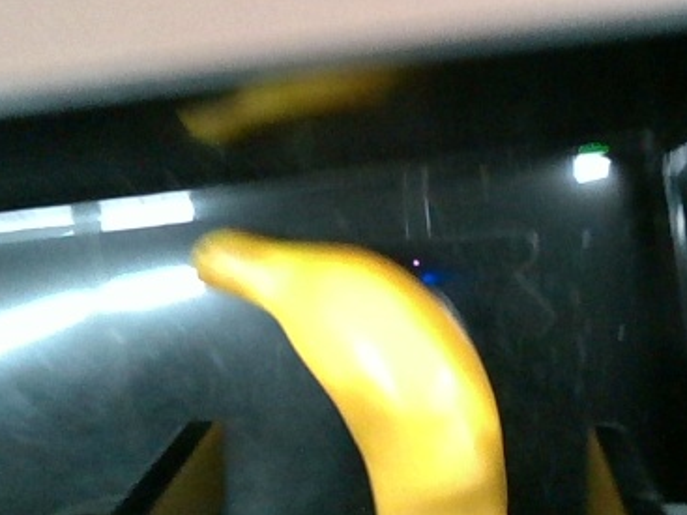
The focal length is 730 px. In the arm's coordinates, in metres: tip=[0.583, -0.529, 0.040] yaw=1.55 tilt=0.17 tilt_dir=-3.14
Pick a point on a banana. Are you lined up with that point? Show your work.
Banana: pixel (407, 397)
Spot straight below the gripper: (404, 473)
Offset right in the picture ≈ 0.002 m
Offset up in the picture ≈ 0.017 m
Picture right, in the arm's axes = (cos(yaw), sin(yaw)) = (cos(1.55), sin(1.55)) = (0.021, 1.000)
Picture up, in the arm's axes = (-sin(yaw), cos(yaw)) = (-1.000, 0.021)
Move = offset right · picture right + offset up · picture up = 0.002 · (0.021, 1.000) + 0.017 · (-1.000, 0.021) = (-0.017, 0.002) m
New position = tip + move = (0.583, -0.529) + (-0.017, 0.002) = (0.566, -0.527) m
Length of the move = √((-0.017)² + 0.002²) = 0.017 m
Lined up (within 0.02 m)? 0.017 < 0.02, so yes
